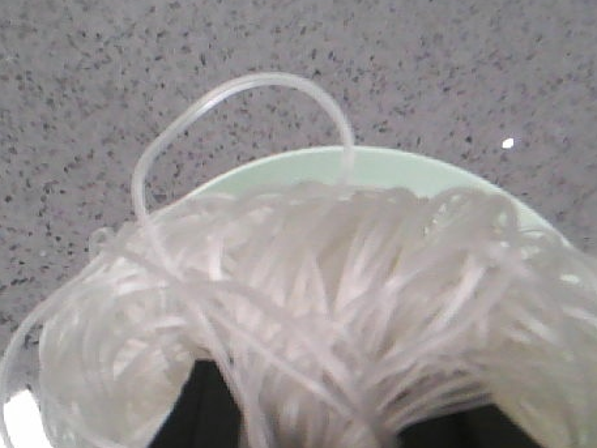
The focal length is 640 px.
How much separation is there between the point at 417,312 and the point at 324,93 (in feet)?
0.606

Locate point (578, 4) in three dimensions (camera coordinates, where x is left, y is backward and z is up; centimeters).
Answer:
(-13.4, -31.0, 10.5)

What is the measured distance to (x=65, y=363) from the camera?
0.140 meters

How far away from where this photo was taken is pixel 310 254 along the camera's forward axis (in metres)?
0.113

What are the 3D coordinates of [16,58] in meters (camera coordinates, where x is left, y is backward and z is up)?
(0.121, -0.281, 0.071)

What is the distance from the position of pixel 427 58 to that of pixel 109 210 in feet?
0.506

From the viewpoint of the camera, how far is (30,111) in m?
0.269

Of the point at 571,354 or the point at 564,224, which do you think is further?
the point at 564,224

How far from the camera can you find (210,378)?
0.101 meters

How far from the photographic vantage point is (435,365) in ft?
0.324

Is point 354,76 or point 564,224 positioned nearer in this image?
point 564,224

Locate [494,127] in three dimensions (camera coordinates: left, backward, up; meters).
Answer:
(-0.084, -0.275, 0.041)

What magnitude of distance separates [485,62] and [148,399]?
229 millimetres

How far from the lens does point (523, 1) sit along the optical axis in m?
0.309

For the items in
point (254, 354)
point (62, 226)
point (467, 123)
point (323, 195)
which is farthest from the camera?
point (467, 123)

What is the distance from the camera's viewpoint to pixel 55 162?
0.850ft

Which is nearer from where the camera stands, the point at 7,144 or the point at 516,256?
the point at 516,256

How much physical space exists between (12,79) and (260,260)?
0.683 feet

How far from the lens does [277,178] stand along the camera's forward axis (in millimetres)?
241

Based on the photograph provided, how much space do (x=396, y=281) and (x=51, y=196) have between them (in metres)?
0.184

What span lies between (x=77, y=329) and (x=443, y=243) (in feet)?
0.260

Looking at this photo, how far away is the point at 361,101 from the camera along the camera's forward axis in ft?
0.913

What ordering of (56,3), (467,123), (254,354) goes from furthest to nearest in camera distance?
(56,3)
(467,123)
(254,354)
